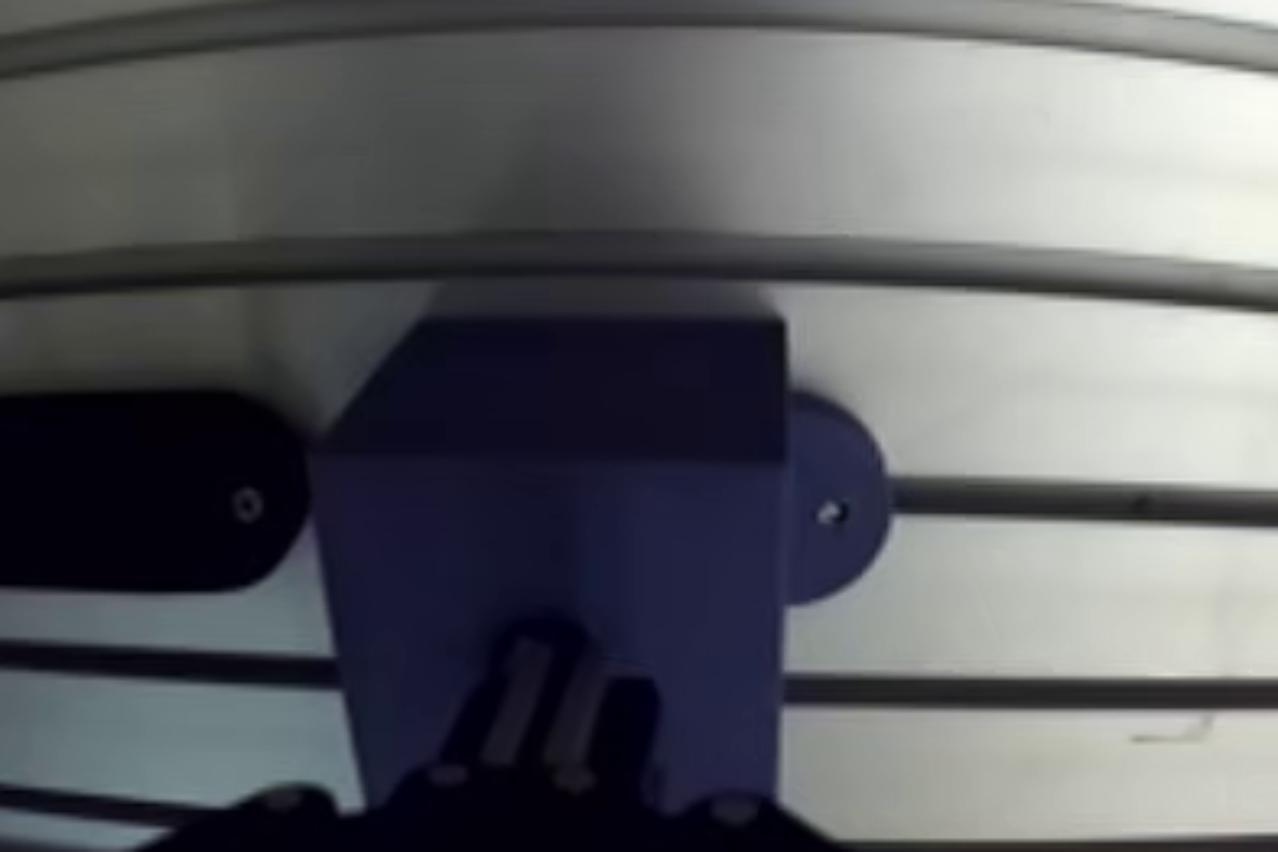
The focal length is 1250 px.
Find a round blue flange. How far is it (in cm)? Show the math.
Pixel: (837, 492)
Edges: (838, 408), (838, 590)
Apparent size = 590 − 408 = 182 px
Actual size ≈ 3.8 cm
Depth = focal length × actual size ÷ apparent size = 1250 × 3.8 ÷ 182 = 26.1 cm
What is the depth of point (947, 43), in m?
0.22
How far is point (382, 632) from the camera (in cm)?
19.4
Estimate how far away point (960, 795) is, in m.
0.30
